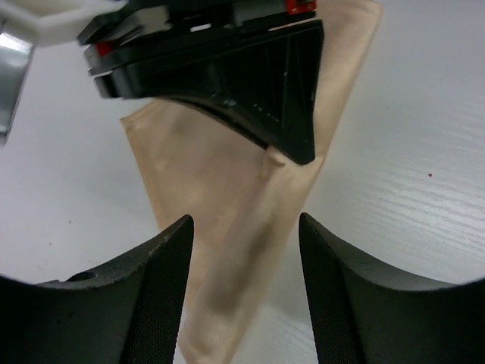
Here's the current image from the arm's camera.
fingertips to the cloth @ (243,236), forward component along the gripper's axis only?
~0.009 metres
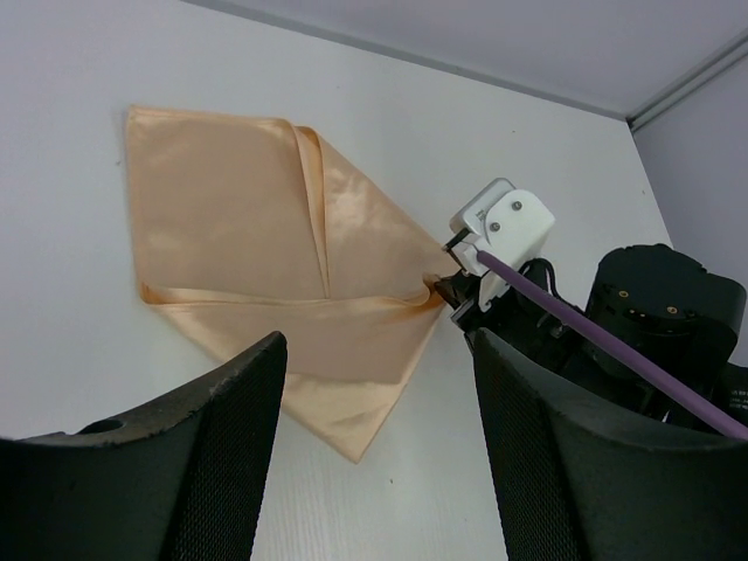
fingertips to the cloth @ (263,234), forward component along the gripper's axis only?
~0.222 metres
